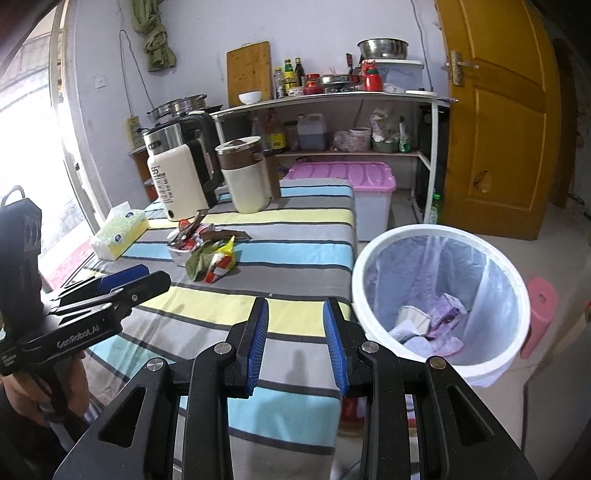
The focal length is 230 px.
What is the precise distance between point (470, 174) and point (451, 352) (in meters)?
1.038

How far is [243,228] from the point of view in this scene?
39.3cm

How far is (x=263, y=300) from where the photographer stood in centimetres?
11.7

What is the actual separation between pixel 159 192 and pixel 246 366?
0.496 meters

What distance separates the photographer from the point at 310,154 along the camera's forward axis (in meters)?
1.208

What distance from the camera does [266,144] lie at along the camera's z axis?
126.4cm

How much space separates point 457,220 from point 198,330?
1.304m

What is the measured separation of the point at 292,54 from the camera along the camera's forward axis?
999 millimetres

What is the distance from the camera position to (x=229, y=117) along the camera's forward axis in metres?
1.087

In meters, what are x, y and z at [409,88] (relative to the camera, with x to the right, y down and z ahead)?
(0.572, -0.788, 0.805)

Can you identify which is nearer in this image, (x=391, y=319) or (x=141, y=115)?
(x=391, y=319)

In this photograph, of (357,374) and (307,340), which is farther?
(307,340)

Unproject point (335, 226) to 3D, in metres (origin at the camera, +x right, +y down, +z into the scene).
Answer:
(0.067, -0.035, 0.355)

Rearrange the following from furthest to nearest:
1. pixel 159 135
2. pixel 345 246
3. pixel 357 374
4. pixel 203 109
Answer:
pixel 203 109 > pixel 159 135 > pixel 345 246 > pixel 357 374

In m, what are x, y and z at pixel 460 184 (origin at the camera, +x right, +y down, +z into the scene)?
(0.865, -0.329, 0.907)

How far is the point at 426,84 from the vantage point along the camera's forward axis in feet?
2.903

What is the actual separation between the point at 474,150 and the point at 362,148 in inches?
24.47

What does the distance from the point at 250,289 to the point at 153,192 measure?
151.4 cm

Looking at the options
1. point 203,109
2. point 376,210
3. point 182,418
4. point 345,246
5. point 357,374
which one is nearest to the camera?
point 357,374

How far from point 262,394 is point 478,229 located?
1.384 meters

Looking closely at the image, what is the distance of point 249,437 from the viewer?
133 millimetres

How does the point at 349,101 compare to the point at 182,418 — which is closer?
the point at 182,418

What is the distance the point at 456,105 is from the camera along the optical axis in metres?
0.689
